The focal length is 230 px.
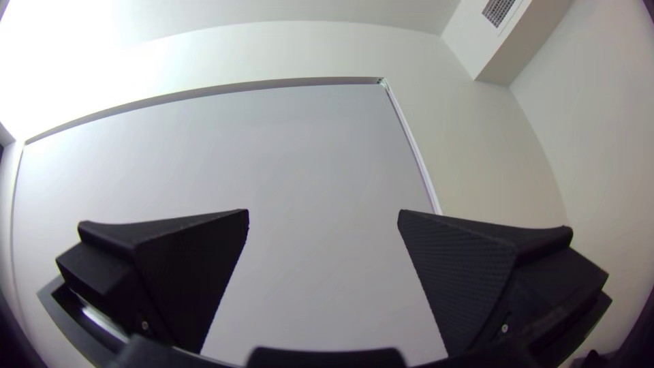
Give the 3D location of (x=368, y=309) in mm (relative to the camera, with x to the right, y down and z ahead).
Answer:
(102, 378, 481)

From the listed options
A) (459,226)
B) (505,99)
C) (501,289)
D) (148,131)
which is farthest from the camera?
(505,99)

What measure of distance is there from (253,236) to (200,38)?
0.847m

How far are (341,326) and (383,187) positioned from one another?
1.281ft

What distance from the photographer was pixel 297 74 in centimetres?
77.6

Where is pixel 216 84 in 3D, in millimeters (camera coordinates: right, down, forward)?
(-373, -242, 695)

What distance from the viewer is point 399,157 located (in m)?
0.686

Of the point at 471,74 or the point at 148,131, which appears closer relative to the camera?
the point at 148,131

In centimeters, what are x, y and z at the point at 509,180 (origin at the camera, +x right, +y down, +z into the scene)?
(74.0, 10.0, 73.9)

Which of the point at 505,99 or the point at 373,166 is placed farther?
the point at 505,99

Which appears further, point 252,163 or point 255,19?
point 255,19

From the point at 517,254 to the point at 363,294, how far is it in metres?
0.559

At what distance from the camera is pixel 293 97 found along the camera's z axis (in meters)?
0.725

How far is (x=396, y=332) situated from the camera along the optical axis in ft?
1.495

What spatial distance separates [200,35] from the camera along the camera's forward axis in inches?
32.44

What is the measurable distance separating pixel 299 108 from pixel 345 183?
27.4 cm

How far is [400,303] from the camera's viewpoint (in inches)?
19.50

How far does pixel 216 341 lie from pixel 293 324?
0.654ft

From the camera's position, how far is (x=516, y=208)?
0.684 m

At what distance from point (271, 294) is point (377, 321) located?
26.9cm

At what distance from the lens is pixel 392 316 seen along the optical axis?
0.477m

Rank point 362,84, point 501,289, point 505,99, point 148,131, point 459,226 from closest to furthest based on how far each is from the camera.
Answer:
point 501,289
point 459,226
point 148,131
point 362,84
point 505,99

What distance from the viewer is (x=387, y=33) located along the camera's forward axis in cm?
101.8
